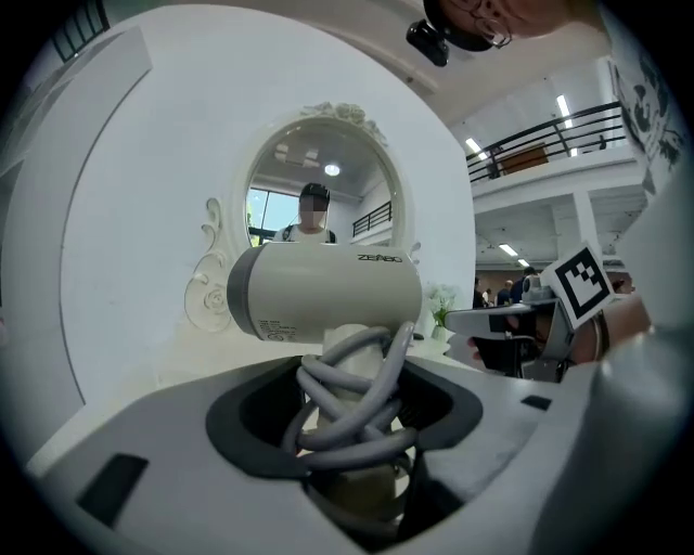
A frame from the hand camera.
Operator: Relative to point (265,383), how far back does the hair dryer at (324,289) sit?
1: 2.4 inches
2: 1.3 inches
Robot: 2
Operator: Relative to point (357,257), how far back does point (360,178) sit?
1: 71.7 inches
2: 25.2 inches
3: 14.9 inches
4: 42.5 inches
Robot: 3
Operator: Relative to point (291,313), how far back does point (339,205) sit?
1: 26.7 inches
2: 49.4 inches
3: 14.5 inches
4: 7.8 inches
Robot: 3
Operator: Relative to point (204,347), how far back does point (297,179) sit?
1: 9.2 inches
2: 4.5 inches
Robot: 2
Operator: Length of the straight line joining the hair dryer at (324,289) and point (357,257)?
1: 3.0 inches
2: 1.9 inches
3: 0.7 inches
4: 1.2 inches
Robot: 4
